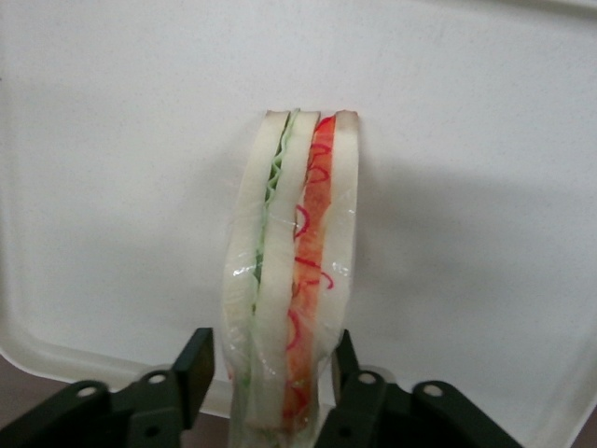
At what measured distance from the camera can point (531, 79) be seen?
6.60 inches

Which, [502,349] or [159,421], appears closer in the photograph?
[159,421]

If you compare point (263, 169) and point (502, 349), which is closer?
point (263, 169)

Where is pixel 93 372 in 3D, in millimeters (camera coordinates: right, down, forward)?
(-143, 100, 248)

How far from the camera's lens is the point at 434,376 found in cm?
22.7

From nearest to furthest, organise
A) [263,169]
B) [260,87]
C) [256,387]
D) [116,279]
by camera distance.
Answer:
[256,387], [263,169], [260,87], [116,279]

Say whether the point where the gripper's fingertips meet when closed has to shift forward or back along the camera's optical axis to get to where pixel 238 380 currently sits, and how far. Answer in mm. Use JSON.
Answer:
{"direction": "back", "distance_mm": 35}

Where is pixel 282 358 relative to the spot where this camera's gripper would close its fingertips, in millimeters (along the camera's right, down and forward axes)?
(6, -7, -37)

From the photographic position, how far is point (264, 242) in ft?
0.456

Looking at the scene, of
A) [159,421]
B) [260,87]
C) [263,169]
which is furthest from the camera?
[260,87]

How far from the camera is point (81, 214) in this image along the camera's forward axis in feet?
0.695

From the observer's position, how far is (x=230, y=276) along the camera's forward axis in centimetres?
13.6

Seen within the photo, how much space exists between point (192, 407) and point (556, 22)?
0.713ft

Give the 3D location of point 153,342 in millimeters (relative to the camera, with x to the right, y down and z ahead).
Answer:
(-98, 75, 238)

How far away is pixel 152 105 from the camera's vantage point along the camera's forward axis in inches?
7.37

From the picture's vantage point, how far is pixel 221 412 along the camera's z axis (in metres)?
0.246

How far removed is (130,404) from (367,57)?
0.557 ft

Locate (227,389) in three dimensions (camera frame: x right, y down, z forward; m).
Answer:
(-0.050, 0.109, 0.246)

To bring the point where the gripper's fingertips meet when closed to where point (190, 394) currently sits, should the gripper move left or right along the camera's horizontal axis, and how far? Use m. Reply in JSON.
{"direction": "left", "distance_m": 0.025}

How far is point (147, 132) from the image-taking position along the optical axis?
0.192 metres

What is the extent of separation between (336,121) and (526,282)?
13.9 centimetres

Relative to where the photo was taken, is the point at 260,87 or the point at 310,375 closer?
the point at 310,375

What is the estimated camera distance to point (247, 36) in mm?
173

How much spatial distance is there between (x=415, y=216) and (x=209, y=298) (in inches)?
5.16

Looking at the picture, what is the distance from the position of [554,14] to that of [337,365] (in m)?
0.176

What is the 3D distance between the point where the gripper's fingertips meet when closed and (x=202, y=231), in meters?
0.081

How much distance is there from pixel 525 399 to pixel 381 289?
12.1 cm
